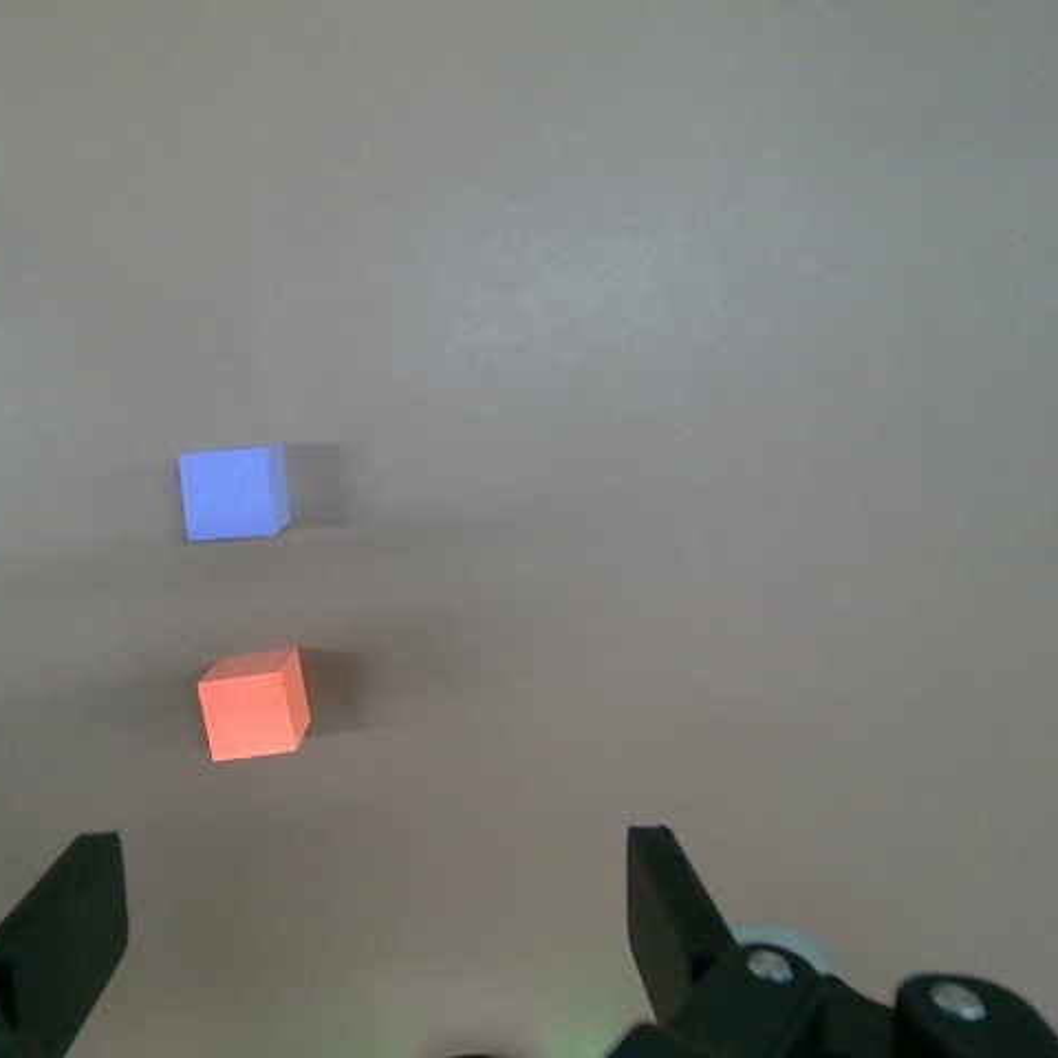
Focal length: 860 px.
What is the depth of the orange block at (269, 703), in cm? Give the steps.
Physical span ≈ 7.6 cm
Endpoints: (203, 712), (308, 698)
Apparent span = √((308 − 203)² + (712 − 698)²) = 106 px
Depth = focal length × physical span / apparent span = 860 × 7.6 / 106 = 61.7 cm
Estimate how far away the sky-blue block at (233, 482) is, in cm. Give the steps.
Physical span ≈ 5.8 cm
Endpoints: (231, 451), (239, 536)
Apparent span = √((239 − 231)² + (536 − 451)²) = 85 px
Depth = focal length × physical span / apparent span = 860 × 5.8 / 85 = 58.7 cm
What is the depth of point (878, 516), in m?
0.628
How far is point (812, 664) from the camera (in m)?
0.649
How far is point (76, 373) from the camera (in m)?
0.629
